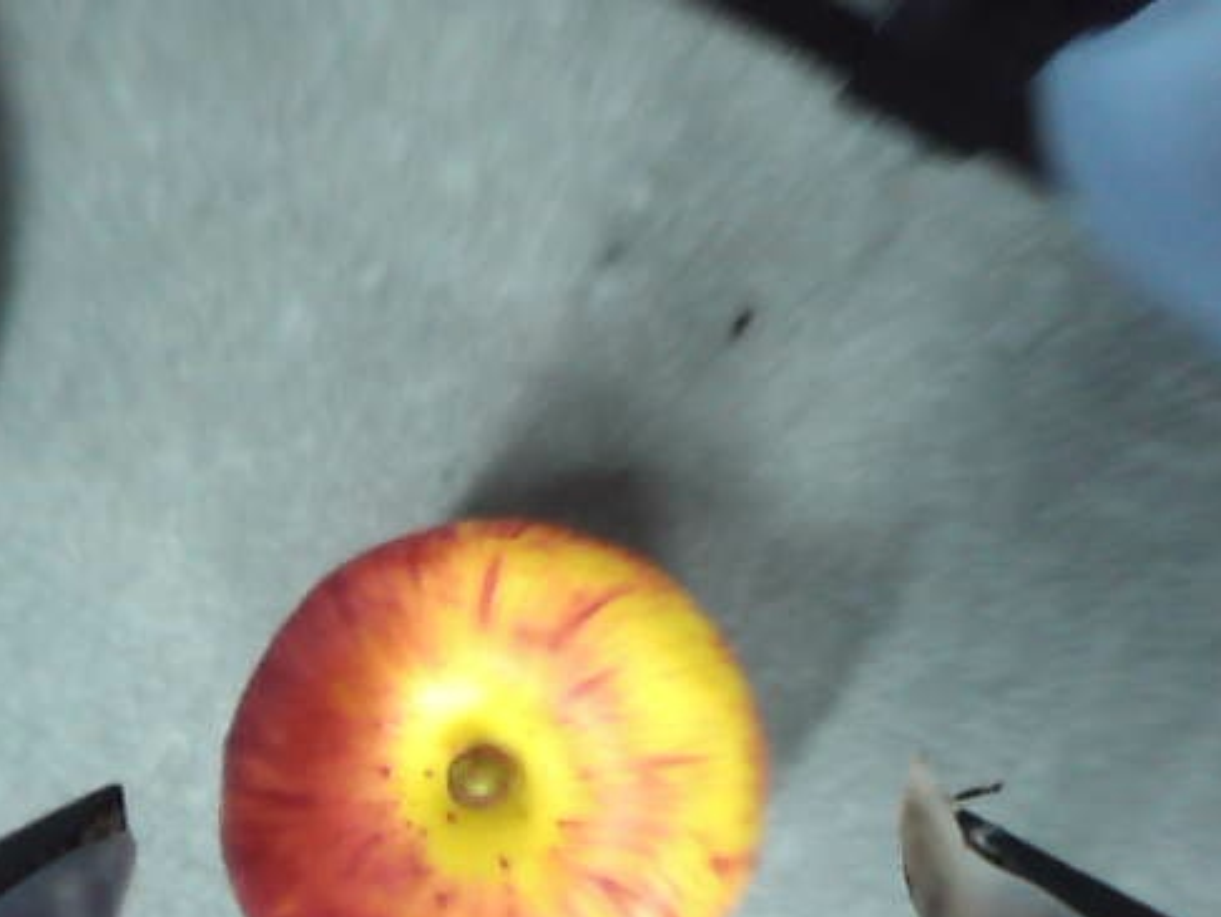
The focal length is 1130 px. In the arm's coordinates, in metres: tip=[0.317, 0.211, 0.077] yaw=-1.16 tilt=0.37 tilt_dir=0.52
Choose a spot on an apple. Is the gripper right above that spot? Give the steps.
Apple: pixel (491, 785)
Where the gripper would land: (526, 818)
Error right in the image: about -0.004 m
Error up in the image: about 0.003 m
Image right, in the arm's axes = (cos(yaw), sin(yaw)) = (cos(-1.16), sin(-1.16)) = (0.399, -0.917)
Image up, in the arm's axes = (-sin(yaw), cos(yaw)) = (0.917, 0.399)
Move = error right * image right + error up * image up = -0.004 * (0.399, -0.917) + 0.003 * (0.917, 0.399) = (0.001, 0.005) m
New position = tip + move = (0.317, 0.211) + (0.001, 0.005) = (0.318, 0.216) m
Length of the move = sqrt(0.001^2 + 0.005^2) = 0.005 m
Lined up (within 0.02 m)? 0.005 < 0.02, so yes
